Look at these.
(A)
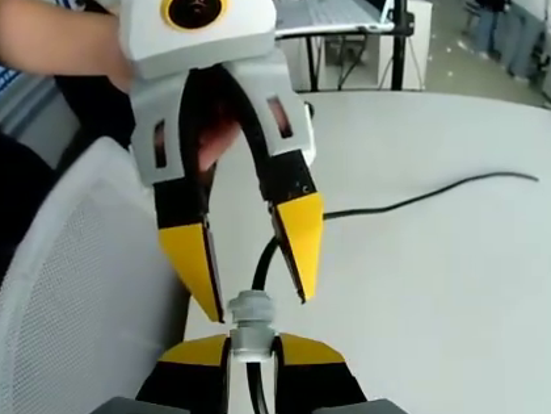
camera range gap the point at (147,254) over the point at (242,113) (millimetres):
185
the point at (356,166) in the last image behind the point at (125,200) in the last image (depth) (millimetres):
99
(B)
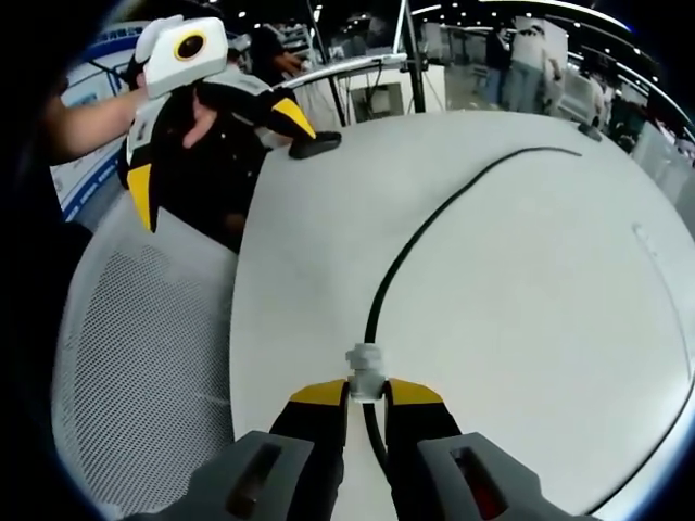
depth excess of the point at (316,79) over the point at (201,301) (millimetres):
124
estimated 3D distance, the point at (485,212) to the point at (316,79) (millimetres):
413
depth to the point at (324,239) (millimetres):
239
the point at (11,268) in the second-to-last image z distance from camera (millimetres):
171
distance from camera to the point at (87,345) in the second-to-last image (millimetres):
218
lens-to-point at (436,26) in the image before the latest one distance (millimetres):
2702
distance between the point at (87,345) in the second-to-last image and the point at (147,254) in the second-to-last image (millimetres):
139
